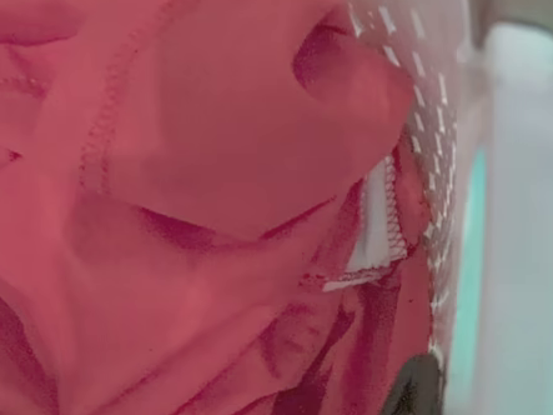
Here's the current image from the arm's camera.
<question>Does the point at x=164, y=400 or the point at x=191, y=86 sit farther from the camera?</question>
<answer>The point at x=164, y=400</answer>
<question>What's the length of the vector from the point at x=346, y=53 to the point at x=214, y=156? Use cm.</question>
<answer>3.7 cm</answer>
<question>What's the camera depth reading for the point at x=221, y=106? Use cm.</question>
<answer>12.8 cm</answer>
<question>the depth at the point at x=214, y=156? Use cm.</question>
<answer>13.0 cm</answer>
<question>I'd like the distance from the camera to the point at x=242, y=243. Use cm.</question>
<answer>14.7 cm</answer>
